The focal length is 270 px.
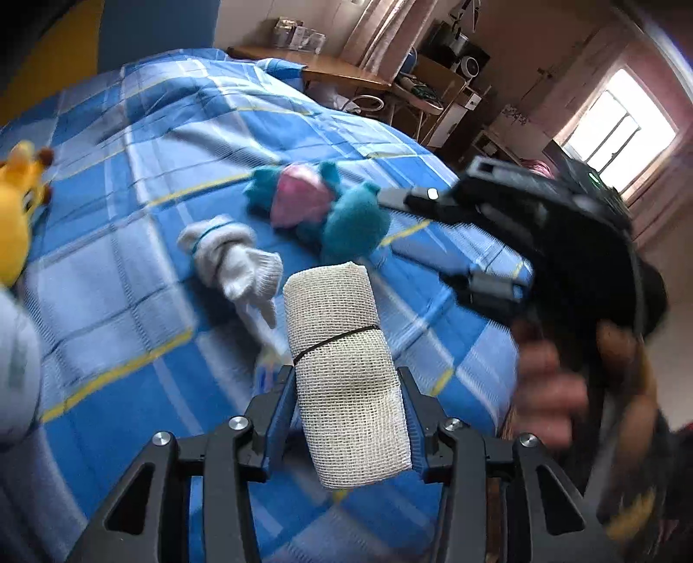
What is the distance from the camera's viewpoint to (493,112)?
167.3cm

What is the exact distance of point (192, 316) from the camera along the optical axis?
182mm

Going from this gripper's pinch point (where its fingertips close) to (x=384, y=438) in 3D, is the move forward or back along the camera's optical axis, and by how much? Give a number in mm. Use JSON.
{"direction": "back", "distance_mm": 42}

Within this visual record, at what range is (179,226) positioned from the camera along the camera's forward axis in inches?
8.42

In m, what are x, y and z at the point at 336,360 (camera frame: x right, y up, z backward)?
(-0.003, -0.022, -0.099)

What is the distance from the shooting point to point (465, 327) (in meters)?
0.279

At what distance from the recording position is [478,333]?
0.283 meters

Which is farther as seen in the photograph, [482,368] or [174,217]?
[482,368]

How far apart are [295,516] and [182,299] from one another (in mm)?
181

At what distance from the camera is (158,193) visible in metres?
0.220

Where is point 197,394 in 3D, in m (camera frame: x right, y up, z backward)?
(-0.101, -0.064, -0.156)

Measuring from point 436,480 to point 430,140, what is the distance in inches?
86.07

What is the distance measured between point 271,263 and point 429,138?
2.052 m

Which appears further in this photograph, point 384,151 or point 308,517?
point 384,151

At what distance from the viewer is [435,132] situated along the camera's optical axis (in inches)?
63.97

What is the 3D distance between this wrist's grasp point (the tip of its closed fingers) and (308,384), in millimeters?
34

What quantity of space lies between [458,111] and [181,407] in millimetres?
2268

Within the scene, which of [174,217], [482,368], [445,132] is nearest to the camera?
[174,217]

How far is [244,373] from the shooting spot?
0.177m

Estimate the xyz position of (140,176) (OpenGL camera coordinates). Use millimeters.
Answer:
(-240, 148, -218)

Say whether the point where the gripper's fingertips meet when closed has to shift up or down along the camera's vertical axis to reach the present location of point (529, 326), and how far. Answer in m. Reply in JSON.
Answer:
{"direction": "up", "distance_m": 0.022}

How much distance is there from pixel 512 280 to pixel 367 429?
0.137 metres

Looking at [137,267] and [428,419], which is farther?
[137,267]

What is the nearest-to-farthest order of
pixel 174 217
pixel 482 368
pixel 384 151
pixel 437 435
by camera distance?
pixel 437 435 < pixel 174 217 < pixel 482 368 < pixel 384 151

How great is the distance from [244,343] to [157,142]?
32.2 cm

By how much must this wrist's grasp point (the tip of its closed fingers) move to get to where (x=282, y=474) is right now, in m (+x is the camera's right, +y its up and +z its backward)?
(-0.041, -0.081, -0.017)

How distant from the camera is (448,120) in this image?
1.549 metres
